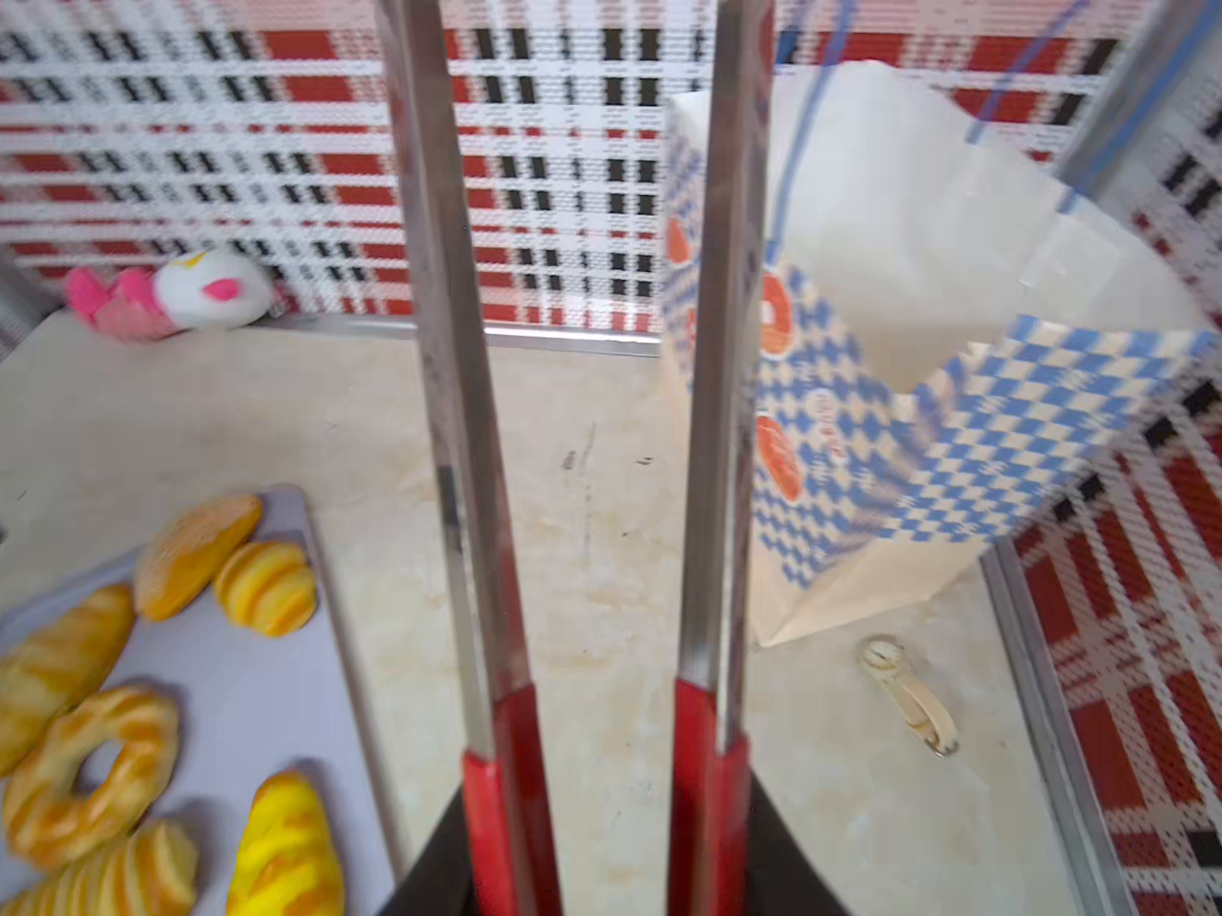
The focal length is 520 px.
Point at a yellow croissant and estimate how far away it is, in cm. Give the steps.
Location: (52, 670)
Edge pixels: (11, 649), (68, 709)
Size in pixels = √((68 - 11)² + (709 - 649)²) = 83 px
Actual size ≈ 5.9 cm
Depth = focal length · actual size / size in pixels = 520 · 5.9 / 83 = 37.0 cm
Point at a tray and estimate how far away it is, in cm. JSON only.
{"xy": [258, 692], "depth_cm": 41.1}
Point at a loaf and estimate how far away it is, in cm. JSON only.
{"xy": [181, 561], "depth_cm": 42.8}
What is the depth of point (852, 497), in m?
0.25
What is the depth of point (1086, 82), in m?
0.40
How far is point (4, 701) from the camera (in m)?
0.38
